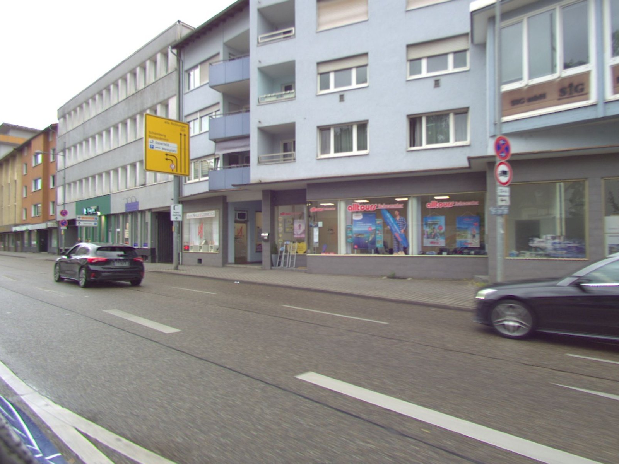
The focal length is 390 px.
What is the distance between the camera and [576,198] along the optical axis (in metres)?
13.2

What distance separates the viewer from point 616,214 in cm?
1077

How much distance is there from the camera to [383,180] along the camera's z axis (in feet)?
50.9

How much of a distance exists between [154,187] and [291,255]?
12.7m

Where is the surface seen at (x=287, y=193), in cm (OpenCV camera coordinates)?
(-107, -183, 1899)

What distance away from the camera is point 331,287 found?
12683 millimetres

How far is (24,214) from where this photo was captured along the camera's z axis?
165 ft

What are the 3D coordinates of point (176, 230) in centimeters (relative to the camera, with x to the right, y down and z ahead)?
(-954, -10, 2831)

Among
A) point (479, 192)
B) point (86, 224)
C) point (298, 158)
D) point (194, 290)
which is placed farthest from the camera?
point (86, 224)

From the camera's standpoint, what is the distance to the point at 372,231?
626 inches

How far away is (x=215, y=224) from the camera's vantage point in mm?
22365

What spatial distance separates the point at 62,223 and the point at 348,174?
1145 inches

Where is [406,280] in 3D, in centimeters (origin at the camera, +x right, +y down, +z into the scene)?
(358, 175, 1399)

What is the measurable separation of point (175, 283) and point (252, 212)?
8589mm

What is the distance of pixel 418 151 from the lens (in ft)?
49.0

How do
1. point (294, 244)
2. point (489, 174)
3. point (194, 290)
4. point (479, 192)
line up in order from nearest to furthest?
point (194, 290)
point (489, 174)
point (479, 192)
point (294, 244)

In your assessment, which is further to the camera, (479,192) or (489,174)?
(479,192)

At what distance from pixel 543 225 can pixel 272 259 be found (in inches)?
464

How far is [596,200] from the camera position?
432 inches

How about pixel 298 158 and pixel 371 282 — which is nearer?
pixel 371 282

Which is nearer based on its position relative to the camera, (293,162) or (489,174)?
(489,174)

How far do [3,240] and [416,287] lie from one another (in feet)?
213

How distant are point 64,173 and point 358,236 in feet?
97.9
